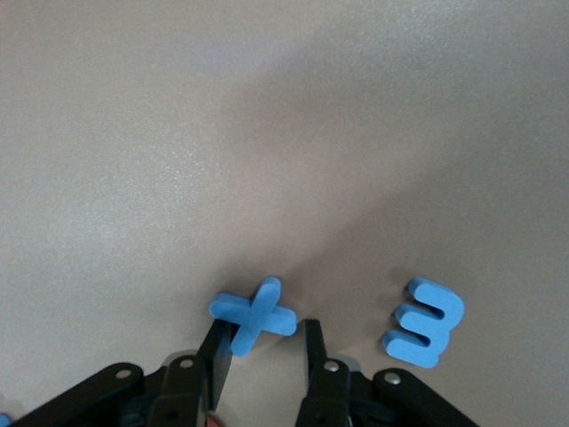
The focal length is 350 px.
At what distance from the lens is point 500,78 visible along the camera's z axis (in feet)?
0.44

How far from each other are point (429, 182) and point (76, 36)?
15.2 cm

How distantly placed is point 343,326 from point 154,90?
0.424ft

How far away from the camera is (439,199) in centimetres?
14.4

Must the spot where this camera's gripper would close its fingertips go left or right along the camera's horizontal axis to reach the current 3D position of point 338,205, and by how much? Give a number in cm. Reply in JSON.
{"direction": "right", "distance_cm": 3.2}

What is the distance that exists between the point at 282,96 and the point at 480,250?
106 millimetres

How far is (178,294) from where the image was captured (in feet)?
0.51

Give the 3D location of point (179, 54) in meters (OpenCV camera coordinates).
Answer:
(-0.042, -0.063, 0.133)

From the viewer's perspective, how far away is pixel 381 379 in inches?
4.26

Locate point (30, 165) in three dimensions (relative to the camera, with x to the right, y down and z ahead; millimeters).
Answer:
(-108, -22, 144)

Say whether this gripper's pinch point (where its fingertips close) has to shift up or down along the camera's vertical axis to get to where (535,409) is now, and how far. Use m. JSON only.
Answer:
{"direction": "down", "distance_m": 0.030}

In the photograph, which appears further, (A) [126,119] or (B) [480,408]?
(B) [480,408]

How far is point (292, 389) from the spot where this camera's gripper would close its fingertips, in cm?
2.4

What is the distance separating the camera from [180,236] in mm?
149

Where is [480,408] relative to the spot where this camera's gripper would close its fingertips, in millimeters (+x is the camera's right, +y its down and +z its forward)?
(104, 30, 0)

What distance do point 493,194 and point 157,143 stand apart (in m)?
0.14

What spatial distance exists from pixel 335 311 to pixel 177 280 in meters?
0.07

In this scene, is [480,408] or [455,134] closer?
[455,134]

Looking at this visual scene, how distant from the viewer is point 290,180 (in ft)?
0.47

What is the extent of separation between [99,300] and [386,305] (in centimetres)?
13.0

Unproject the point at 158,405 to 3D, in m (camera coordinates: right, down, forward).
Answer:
(-0.034, 0.050, 0.090)

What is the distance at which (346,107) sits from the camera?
0.448 ft

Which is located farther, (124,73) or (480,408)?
(480,408)

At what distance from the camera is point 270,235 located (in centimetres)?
14.8

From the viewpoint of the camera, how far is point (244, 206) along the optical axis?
14.6 cm
